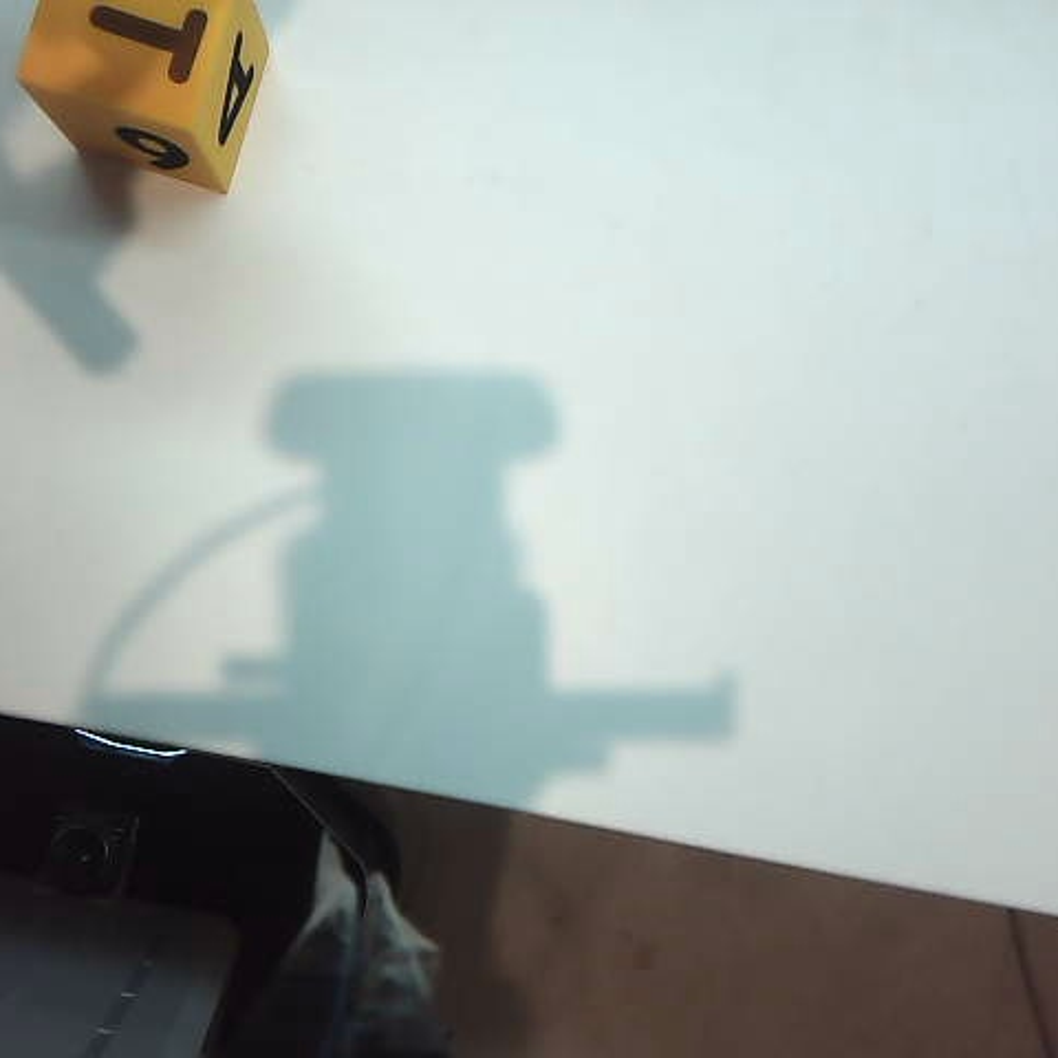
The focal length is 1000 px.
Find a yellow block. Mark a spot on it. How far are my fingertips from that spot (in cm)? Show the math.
Where the fingertips would meet: pixel (357, 915), depth ≈ 9.6 cm
Yellow block: pixel (146, 82), depth ≈ 27.6 cm
Ahead = object depth - fingertip depth = 27.6 - 9.6 = 18.0 cm
Right of the fingertips ≈ -7.5 cm
Down from the fingertips ≈ -15.8 cm
Total distance = √(ahead² + right² + down²) = √(18.0² + (-7.5)² + (-15.8)²) = 25.1 cm
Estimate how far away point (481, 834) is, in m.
1.108
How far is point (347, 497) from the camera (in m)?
0.325
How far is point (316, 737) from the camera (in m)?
0.323
